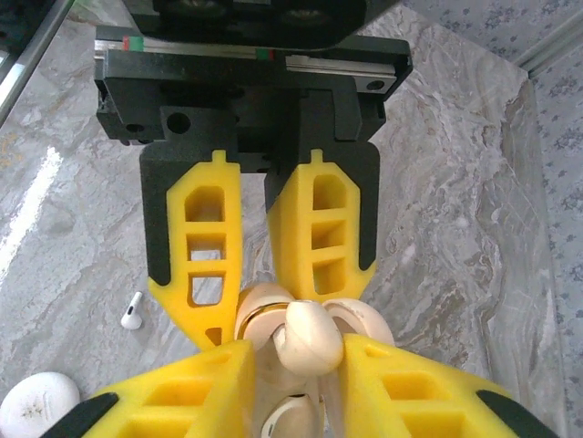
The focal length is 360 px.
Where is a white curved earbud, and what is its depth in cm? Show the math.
Pixel: (308, 341)
Opposite edges: (295, 301), (319, 375)
Size in pixels = sqrt((319 - 295)**2 + (375 - 301)**2) = 78 px
True size ~ 1.9 cm
Distance from the camera = focal length * true size / size in pixels = 360 * 1.9 / 78 = 8.8 cm
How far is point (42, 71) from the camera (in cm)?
35.2
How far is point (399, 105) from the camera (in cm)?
51.7
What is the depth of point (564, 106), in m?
0.616
